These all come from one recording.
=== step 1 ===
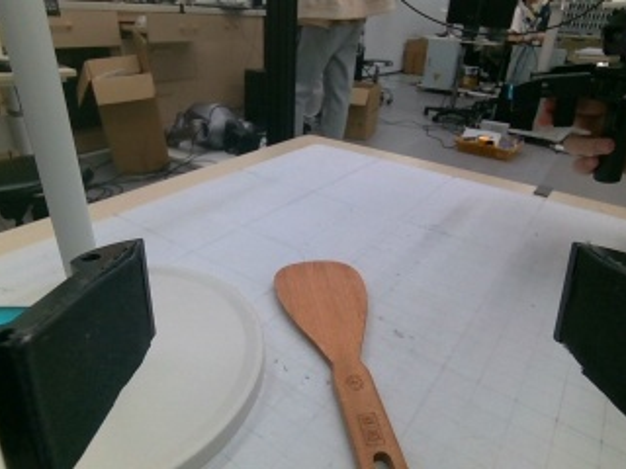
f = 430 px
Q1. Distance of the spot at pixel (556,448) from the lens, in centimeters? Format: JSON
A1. {"result_cm": 24.0}

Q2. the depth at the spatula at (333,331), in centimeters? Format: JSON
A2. {"result_cm": 31.1}

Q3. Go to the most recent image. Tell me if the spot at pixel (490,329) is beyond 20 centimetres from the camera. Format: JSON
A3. {"result": true}

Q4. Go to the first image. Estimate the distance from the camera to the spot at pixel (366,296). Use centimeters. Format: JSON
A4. {"result_cm": 36.0}

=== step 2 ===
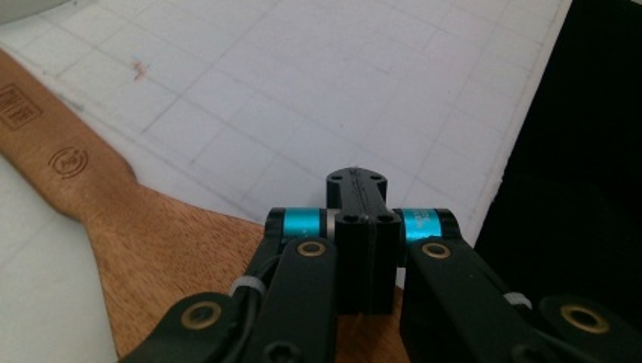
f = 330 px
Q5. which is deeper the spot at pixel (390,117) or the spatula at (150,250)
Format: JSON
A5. {"result": "spot at pixel (390,117)"}

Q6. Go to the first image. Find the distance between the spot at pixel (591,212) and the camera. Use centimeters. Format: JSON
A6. {"result_cm": 55.2}

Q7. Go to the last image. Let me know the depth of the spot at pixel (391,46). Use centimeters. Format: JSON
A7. {"result_cm": 15.0}

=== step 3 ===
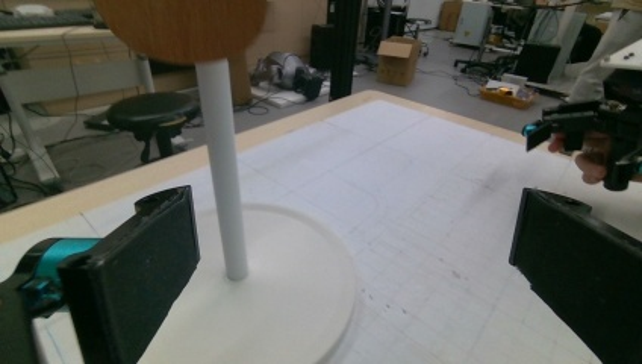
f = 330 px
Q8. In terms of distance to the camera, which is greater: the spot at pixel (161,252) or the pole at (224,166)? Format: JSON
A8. {"result": "pole at (224,166)"}

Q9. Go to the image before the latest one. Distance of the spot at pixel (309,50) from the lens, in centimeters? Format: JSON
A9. {"result_cm": 14.6}

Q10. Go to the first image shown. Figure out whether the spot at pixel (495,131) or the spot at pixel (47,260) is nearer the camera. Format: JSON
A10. {"result": "spot at pixel (47,260)"}

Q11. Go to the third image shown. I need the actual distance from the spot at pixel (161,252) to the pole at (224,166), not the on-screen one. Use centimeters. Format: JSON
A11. {"result_cm": 15.5}

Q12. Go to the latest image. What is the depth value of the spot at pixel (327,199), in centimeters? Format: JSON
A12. {"result_cm": 40.9}

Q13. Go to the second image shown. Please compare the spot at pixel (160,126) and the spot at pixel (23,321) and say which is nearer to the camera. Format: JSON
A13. {"result": "spot at pixel (23,321)"}

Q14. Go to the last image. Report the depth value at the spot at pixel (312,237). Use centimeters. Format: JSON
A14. {"result_cm": 33.5}

